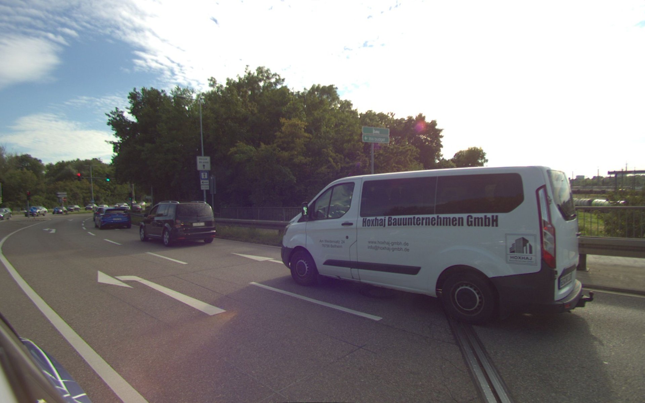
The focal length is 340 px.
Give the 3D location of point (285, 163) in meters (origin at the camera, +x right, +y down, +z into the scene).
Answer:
(-2.09, -2.40, 22.13)

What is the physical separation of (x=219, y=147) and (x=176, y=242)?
14573 millimetres

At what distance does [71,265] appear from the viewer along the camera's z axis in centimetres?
852

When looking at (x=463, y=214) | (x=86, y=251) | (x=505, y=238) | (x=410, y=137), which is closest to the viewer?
(x=505, y=238)

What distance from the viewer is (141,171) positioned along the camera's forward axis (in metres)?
31.0

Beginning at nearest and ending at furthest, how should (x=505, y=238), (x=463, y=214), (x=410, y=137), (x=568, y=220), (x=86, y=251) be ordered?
1. (x=568, y=220)
2. (x=505, y=238)
3. (x=463, y=214)
4. (x=86, y=251)
5. (x=410, y=137)

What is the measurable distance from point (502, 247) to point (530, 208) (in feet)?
1.68

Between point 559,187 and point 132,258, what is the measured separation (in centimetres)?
1017

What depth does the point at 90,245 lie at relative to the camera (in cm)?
1315

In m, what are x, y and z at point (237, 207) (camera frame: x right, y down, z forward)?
(-5.67, 0.50, 23.66)

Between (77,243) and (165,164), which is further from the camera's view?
(165,164)

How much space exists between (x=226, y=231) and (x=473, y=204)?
12.2 metres

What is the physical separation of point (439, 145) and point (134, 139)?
135 feet

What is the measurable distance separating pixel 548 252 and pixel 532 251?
5.8 inches

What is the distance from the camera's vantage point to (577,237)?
138 inches

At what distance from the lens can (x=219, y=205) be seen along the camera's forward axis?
29.5 m

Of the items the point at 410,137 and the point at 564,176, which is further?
the point at 410,137

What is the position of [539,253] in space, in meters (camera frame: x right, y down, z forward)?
(2.37, 0.55, 3.58)

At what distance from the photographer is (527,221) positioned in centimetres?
369

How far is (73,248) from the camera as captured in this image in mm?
12164

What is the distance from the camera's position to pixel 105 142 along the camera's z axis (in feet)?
114

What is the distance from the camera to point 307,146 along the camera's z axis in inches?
879
